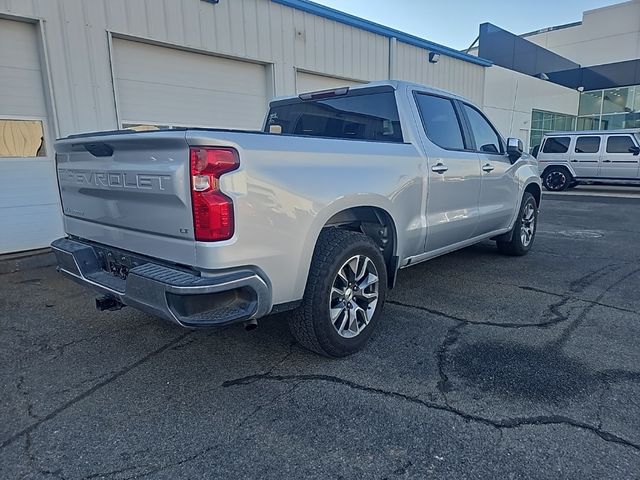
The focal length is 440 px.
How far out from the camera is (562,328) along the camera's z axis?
3.73 meters

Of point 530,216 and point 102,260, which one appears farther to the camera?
point 530,216

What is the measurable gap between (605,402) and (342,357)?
1673mm

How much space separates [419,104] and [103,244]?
2.96 m

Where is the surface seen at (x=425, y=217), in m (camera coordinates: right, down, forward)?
(0.96, -0.20, 3.97)

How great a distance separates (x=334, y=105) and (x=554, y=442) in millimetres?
3325

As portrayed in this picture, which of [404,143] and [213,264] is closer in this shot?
[213,264]

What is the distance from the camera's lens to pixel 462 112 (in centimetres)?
474

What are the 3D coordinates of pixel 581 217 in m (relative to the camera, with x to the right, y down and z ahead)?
(6.12, -0.53, 10.23)

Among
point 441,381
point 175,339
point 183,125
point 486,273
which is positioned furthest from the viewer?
point 183,125

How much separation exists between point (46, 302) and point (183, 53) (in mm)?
4929

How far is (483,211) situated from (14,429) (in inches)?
179

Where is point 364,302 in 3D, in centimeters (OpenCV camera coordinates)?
(34, 48, 339)

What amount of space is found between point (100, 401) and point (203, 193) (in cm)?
155

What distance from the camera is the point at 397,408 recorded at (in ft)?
8.64

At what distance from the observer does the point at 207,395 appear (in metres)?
2.81

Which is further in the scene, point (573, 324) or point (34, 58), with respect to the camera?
point (34, 58)

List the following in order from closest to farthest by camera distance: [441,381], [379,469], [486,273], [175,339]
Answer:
1. [379,469]
2. [441,381]
3. [175,339]
4. [486,273]

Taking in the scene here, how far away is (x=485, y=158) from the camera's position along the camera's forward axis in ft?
16.0

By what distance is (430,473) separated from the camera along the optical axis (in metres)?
2.10

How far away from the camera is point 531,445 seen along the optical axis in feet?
7.47

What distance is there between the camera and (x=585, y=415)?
8.25 feet

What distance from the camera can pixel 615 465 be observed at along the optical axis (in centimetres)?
211
